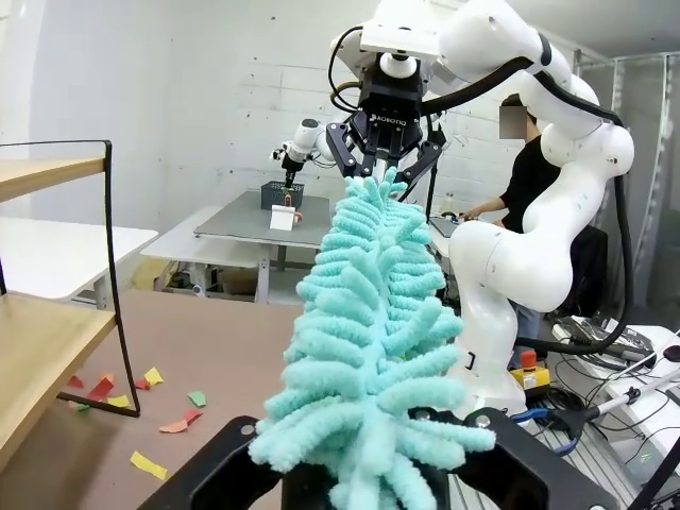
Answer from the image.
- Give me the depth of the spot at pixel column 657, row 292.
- 2.24 m
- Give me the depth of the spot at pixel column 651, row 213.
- 2.35 m
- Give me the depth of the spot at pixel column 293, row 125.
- 2.99 m
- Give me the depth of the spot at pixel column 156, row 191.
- 2.82 m
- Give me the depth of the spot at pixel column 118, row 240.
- 1.13 m
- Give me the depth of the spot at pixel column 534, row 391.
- 0.77 m
